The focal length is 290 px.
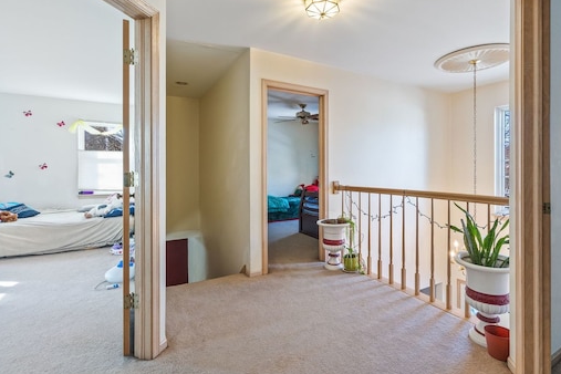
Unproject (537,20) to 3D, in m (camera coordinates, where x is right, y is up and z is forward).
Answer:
(1.18, 0.76, 1.22)

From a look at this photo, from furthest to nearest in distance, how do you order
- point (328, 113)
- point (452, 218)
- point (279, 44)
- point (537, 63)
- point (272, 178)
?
point (272, 178), point (452, 218), point (328, 113), point (279, 44), point (537, 63)

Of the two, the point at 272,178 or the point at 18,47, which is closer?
the point at 18,47

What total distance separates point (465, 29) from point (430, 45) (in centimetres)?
36

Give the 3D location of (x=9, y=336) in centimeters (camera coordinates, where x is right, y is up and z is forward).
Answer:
(-173, -95, 205)

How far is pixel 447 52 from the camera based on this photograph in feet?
9.09

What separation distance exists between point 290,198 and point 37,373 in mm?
5682

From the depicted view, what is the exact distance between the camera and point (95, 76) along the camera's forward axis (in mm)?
3979

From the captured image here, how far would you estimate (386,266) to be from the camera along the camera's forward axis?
12.1 ft

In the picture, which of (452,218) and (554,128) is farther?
(452,218)

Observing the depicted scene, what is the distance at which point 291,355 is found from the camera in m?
1.69

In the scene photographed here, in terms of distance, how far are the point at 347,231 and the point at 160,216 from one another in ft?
6.81

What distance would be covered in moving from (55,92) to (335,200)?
469 centimetres

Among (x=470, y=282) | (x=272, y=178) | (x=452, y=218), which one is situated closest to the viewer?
(x=470, y=282)

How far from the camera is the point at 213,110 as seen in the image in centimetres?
427

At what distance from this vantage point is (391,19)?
7.21ft

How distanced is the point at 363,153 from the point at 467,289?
2.08m

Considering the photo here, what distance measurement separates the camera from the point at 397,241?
3.86 metres

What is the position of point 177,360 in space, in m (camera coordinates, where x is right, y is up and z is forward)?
(-0.55, -0.94, 1.69)

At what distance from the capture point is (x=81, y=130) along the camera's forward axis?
524 centimetres

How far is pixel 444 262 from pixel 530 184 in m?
3.53

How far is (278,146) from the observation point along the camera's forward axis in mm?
7710
